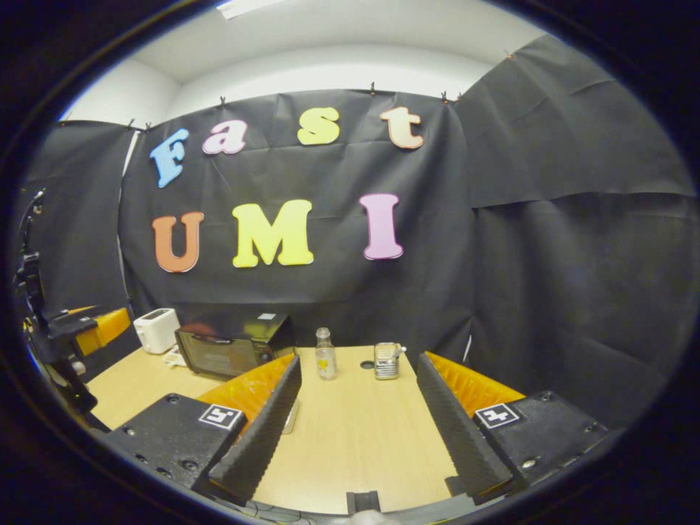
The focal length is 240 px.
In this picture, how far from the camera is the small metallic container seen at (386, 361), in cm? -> Estimated at 62.7 cm.
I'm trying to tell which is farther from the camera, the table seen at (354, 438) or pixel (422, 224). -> Probably pixel (422, 224).
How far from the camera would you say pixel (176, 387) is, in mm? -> It's roughly 478 mm from the lens.
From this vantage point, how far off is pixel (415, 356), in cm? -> Maybe 95.6 cm.
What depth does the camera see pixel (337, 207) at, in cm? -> Roughly 92.4 cm.
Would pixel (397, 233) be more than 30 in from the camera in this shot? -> yep
